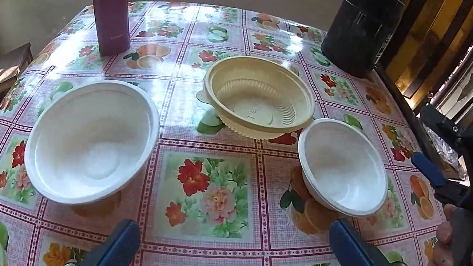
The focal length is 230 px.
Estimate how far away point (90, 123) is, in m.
0.23
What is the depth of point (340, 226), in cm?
9.6
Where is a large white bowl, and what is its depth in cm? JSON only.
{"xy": [92, 142], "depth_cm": 23.6}
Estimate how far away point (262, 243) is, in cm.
21.2
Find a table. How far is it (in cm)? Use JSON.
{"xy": [216, 254], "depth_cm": 19.8}
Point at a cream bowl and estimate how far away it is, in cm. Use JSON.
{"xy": [260, 98], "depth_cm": 33.0}
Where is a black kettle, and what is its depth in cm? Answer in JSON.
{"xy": [364, 25], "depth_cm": 37.7}
